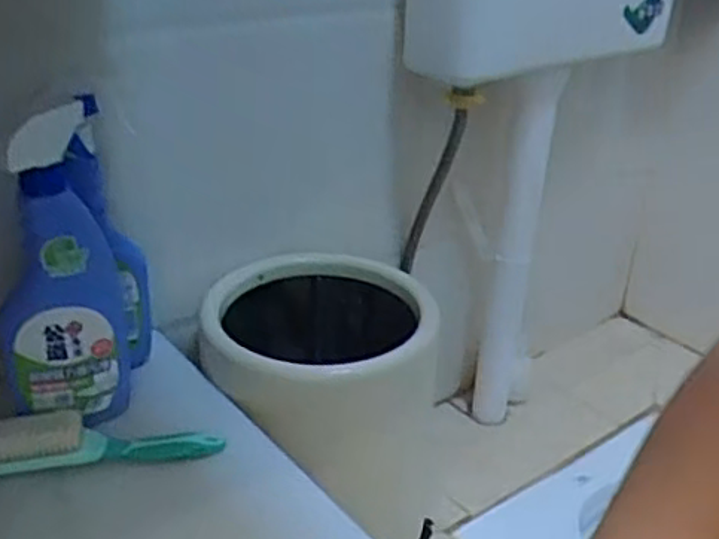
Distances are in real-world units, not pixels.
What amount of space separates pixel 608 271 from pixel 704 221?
177mm

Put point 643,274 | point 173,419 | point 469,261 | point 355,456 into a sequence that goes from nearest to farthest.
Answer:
point 173,419
point 355,456
point 469,261
point 643,274

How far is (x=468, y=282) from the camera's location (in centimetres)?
117.1

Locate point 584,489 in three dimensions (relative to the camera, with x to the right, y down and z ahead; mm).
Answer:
(296, 289, 1095)

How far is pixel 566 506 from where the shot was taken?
1064 mm

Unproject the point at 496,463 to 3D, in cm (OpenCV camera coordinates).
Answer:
(18.4, 26.2, 111.9)

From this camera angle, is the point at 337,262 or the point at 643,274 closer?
the point at 337,262

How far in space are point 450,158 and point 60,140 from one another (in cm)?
50.8

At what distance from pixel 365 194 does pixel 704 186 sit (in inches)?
24.28

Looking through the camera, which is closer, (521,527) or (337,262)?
(337,262)

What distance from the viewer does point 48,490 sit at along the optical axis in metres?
0.635

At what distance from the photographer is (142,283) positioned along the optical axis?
0.761 m

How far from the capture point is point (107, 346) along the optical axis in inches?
26.94

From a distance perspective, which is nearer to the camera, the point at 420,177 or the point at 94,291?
the point at 94,291

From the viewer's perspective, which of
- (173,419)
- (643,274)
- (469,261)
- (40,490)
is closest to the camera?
(40,490)

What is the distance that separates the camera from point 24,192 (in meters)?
0.616

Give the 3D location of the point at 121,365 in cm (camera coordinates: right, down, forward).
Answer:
(-20.9, 8.4, 72.8)

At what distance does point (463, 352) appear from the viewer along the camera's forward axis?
124.4 centimetres

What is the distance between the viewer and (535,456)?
1163mm

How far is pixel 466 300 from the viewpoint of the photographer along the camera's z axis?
1.193 meters

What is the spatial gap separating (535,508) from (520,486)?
52mm

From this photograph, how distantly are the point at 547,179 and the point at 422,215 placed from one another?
0.222 metres

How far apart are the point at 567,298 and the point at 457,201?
42.6cm
